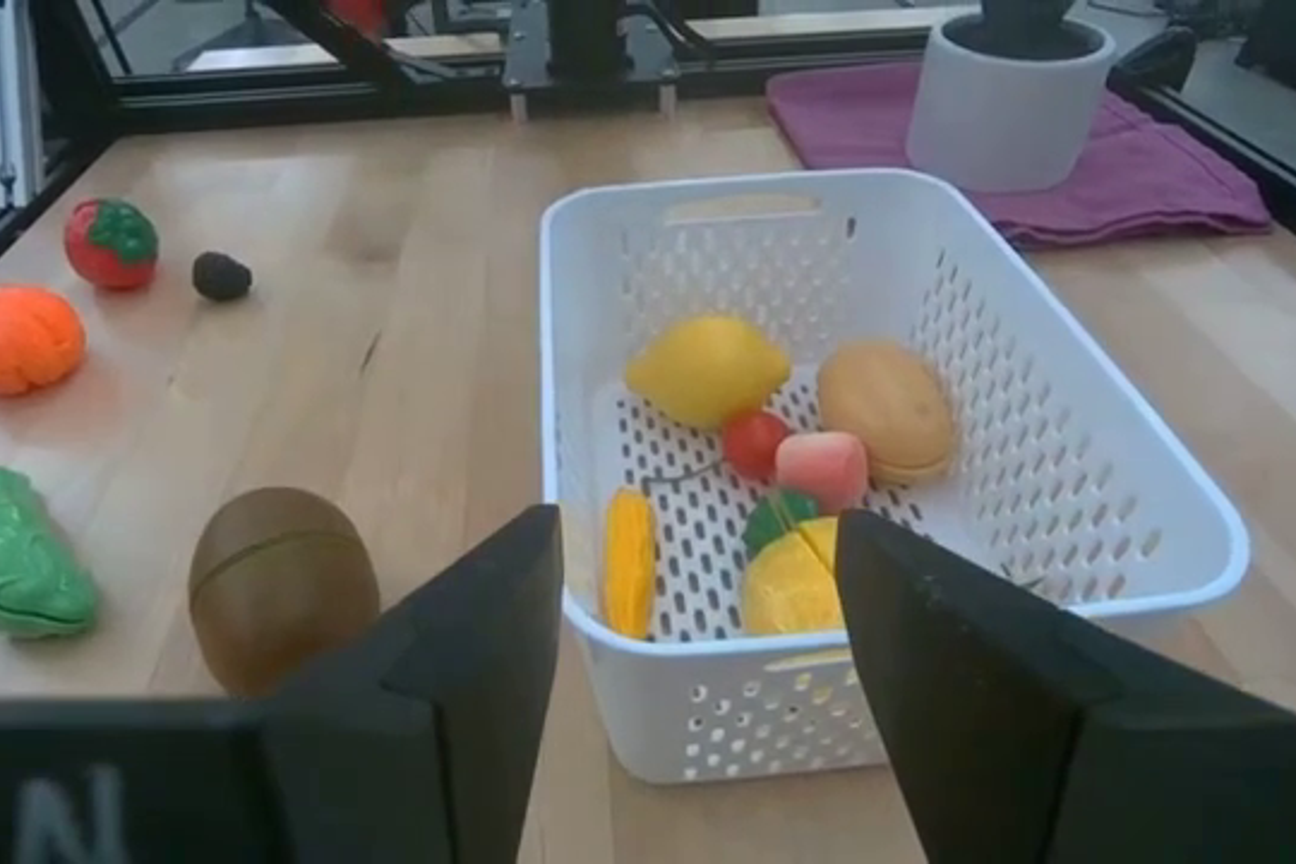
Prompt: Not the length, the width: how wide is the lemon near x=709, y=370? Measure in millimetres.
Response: Somewhere near 47 millimetres.

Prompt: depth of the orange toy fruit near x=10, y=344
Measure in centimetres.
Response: The orange toy fruit near x=10, y=344 sits about 33.5 centimetres away.

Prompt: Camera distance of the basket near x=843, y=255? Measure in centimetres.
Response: About 30.8 centimetres from the camera.

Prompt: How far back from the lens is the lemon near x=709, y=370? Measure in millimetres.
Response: Around 293 millimetres.

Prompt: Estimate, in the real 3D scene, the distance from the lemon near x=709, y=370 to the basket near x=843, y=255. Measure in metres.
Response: 0.074 metres or so.

